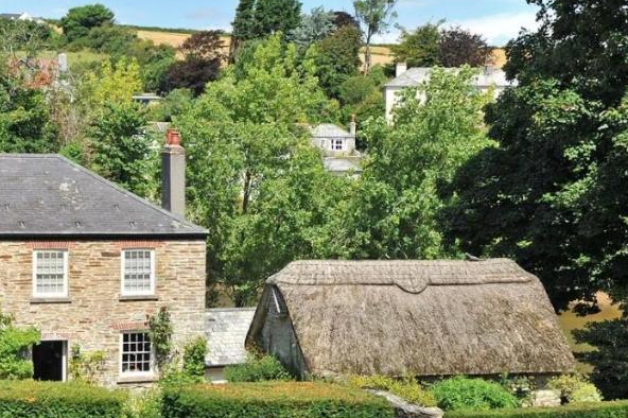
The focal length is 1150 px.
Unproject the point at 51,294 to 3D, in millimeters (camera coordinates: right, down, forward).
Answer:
(-7834, 2534, 33875)

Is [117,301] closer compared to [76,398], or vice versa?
[76,398]

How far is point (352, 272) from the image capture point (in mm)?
31070

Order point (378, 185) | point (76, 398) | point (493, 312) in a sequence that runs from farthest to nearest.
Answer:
point (378, 185), point (493, 312), point (76, 398)

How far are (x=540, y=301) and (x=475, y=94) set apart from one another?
61.8ft

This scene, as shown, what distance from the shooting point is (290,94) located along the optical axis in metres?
58.5

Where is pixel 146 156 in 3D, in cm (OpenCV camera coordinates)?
(-783, -247, 5390)

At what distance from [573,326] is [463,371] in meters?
27.9

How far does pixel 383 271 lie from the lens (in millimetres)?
31298

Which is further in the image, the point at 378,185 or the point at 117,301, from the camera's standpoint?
the point at 378,185

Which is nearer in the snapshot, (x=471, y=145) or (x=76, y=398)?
(x=76, y=398)

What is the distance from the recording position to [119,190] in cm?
3606

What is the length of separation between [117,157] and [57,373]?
19228 mm

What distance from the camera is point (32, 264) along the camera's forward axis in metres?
33.6

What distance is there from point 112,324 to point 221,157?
12.5m

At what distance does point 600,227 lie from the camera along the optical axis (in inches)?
1208

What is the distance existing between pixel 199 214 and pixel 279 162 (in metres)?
3.88

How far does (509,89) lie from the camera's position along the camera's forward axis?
31.9m

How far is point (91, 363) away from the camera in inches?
1353

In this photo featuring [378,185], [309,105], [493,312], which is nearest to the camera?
[493,312]

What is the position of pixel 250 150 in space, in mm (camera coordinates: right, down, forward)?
(-2554, -2358, 46663)

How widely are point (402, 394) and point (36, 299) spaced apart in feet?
42.1

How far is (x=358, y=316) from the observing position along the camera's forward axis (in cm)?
3000
